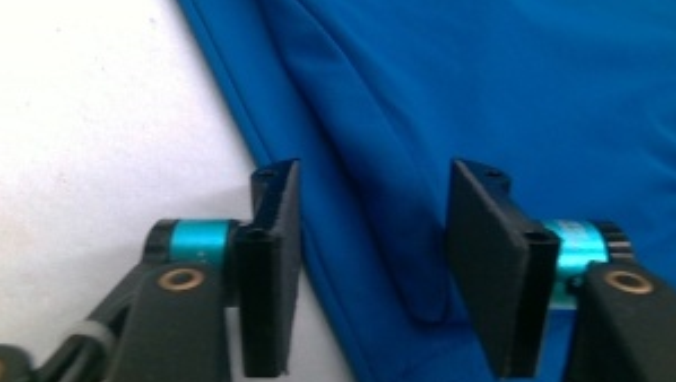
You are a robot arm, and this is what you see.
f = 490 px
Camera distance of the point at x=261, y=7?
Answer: From the viewpoint of this photo, the point at x=261, y=7 is 132 millimetres away.
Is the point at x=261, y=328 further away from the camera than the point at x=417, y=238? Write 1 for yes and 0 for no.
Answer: 0
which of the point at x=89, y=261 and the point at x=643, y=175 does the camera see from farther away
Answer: Looking at the point at x=89, y=261 and the point at x=643, y=175, the one further back is the point at x=643, y=175.
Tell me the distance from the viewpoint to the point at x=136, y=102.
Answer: Seen from the camera, the point at x=136, y=102 lies at a depth of 117 millimetres.
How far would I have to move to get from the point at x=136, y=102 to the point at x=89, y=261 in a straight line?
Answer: The point at x=89, y=261 lies at a distance from the point at x=136, y=102 of about 40 millimetres.
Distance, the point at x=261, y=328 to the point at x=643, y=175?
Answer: The distance separating the point at x=261, y=328 and the point at x=643, y=175 is roughly 153 millimetres.
